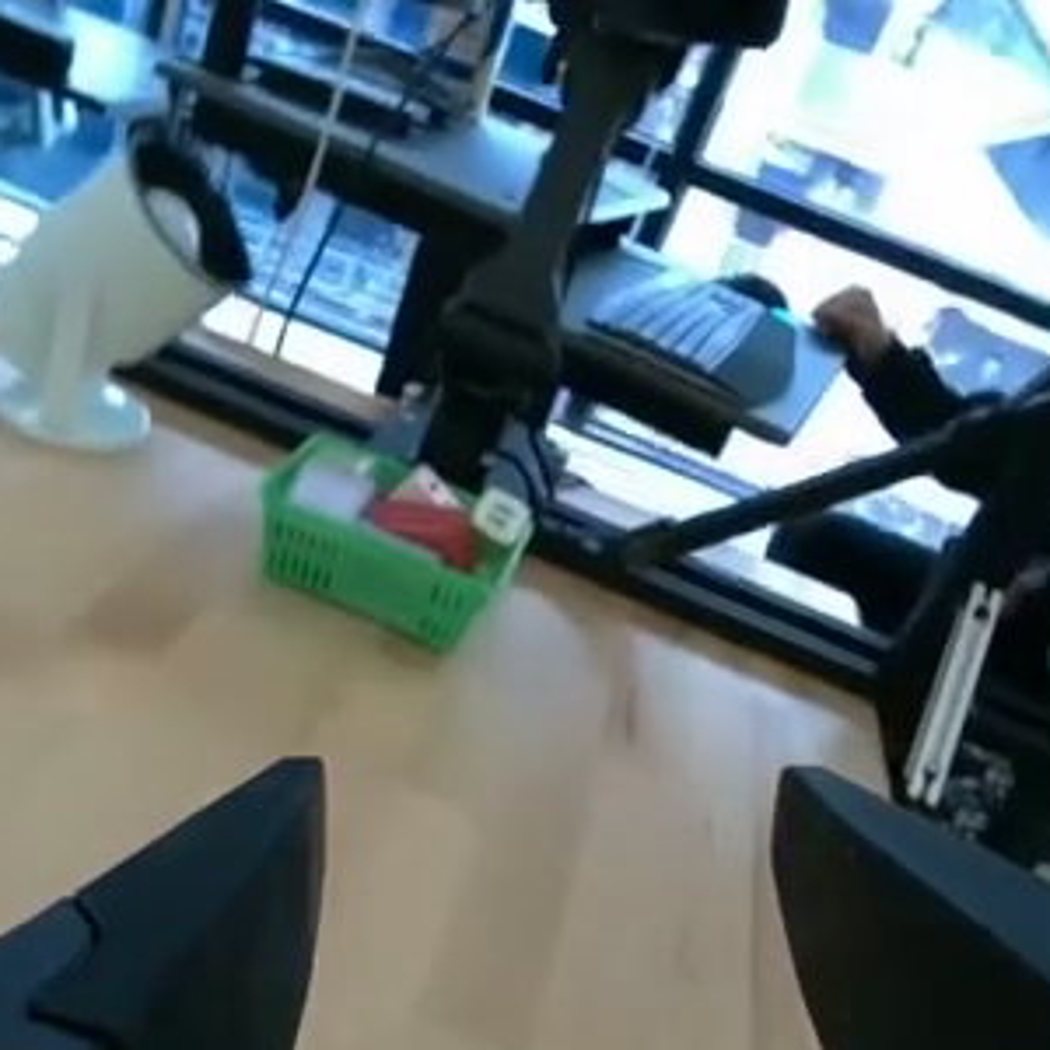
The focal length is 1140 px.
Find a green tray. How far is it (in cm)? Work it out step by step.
Location: (393, 558)
Opposite edges: (263, 491), (498, 591)
Span in the image = sqrt((498 - 263)**2 + (591 - 491)**2) = 255 px
True span ~ 15.0 cm
Depth = focal length * true span / span in the image = 1140 * 15.0 / 255 = 67.1 cm
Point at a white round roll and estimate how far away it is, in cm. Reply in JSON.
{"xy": [176, 232], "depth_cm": 70.5}
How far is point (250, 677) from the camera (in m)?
0.601
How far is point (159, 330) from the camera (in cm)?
71.0
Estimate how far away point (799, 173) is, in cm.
327.2
